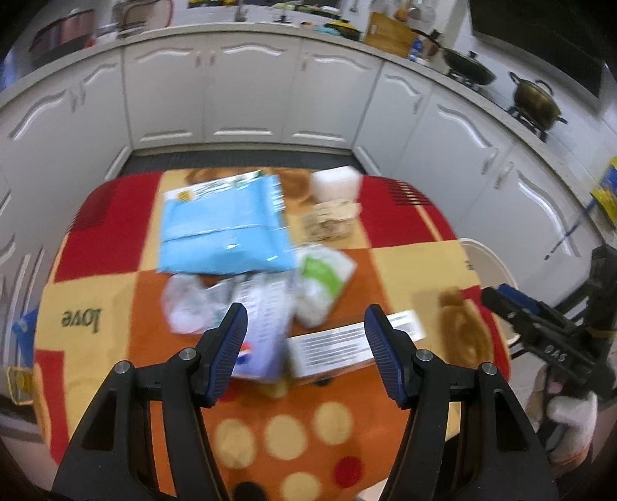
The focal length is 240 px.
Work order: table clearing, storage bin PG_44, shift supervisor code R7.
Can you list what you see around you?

I see a table with a colorful patterned cloth, a blue packet, several wrappers and packages, a white block, white cabinets, some pans and black robot gripper parts.

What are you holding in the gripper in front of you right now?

Nothing, the fingers are open.

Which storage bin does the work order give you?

PG_44

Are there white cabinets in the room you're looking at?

Yes, there are.

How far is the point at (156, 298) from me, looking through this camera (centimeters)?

Roughly 18.9 cm.

